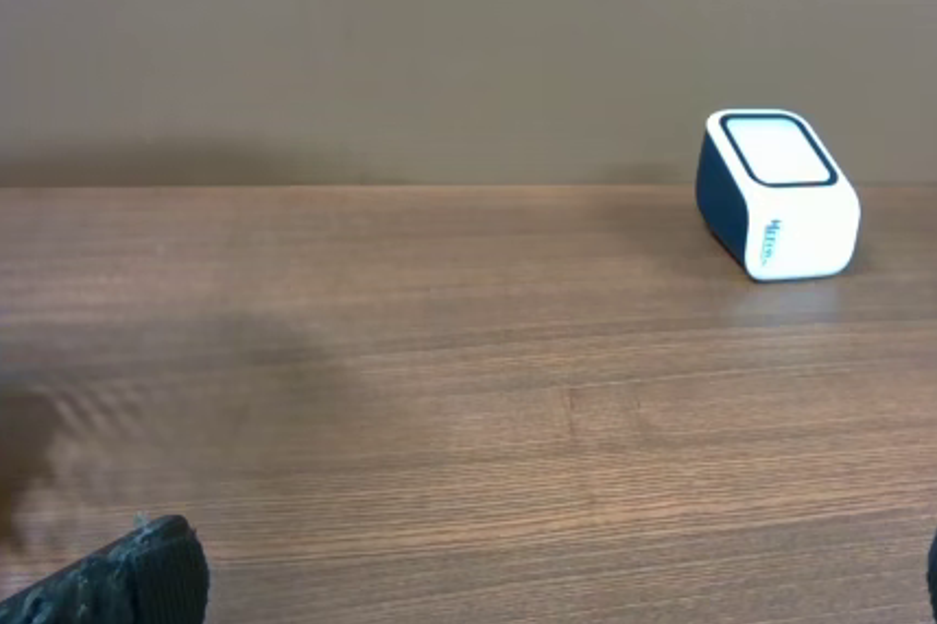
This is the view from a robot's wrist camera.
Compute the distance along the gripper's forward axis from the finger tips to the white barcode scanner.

15.4 inches

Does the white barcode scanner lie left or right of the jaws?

Right

